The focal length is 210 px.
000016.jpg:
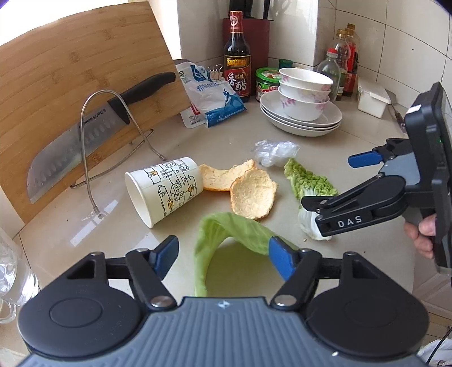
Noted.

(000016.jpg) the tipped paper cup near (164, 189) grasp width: 5.9cm
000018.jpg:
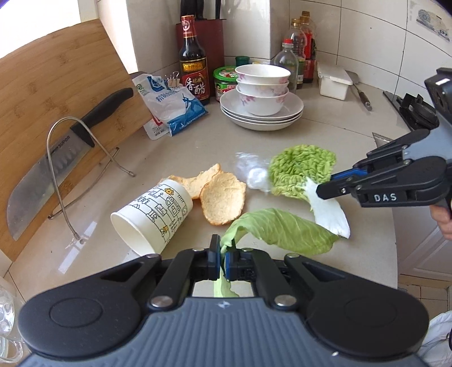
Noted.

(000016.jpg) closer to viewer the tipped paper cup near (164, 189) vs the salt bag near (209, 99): The tipped paper cup
